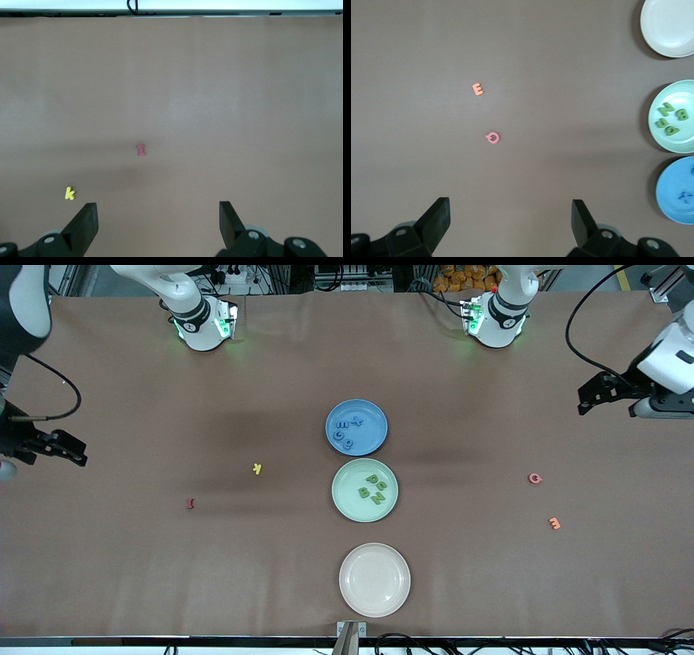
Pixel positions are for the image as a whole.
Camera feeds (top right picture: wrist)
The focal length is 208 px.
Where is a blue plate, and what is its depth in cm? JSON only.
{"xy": [673, 182], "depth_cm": 58.9}
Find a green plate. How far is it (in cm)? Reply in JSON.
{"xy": [678, 143], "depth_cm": 57.6}
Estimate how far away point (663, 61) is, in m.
0.565
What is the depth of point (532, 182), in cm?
61.1
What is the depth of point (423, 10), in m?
0.571
